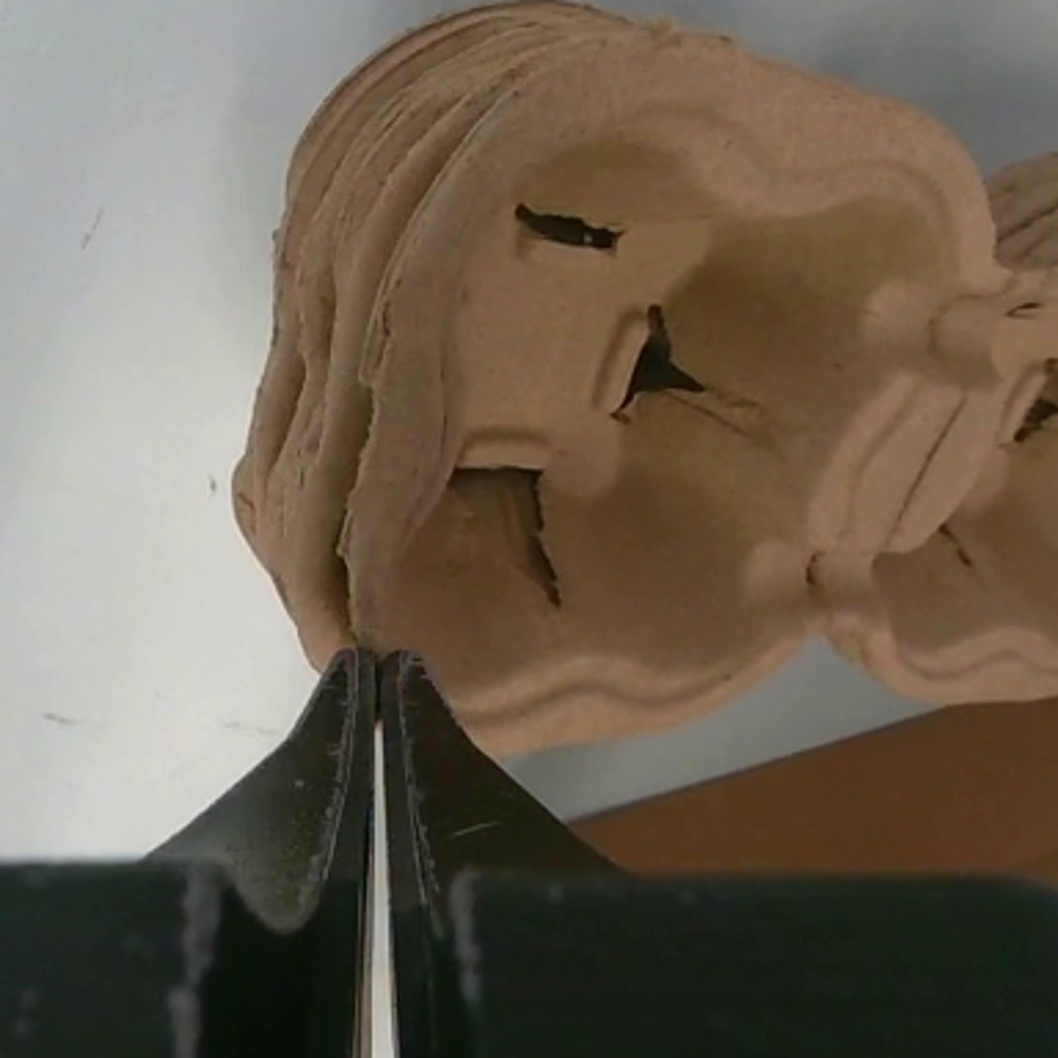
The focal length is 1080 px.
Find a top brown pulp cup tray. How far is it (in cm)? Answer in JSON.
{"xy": [679, 403], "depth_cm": 21.5}
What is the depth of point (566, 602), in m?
0.189
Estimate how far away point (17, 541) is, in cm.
24.9
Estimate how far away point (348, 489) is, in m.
0.148
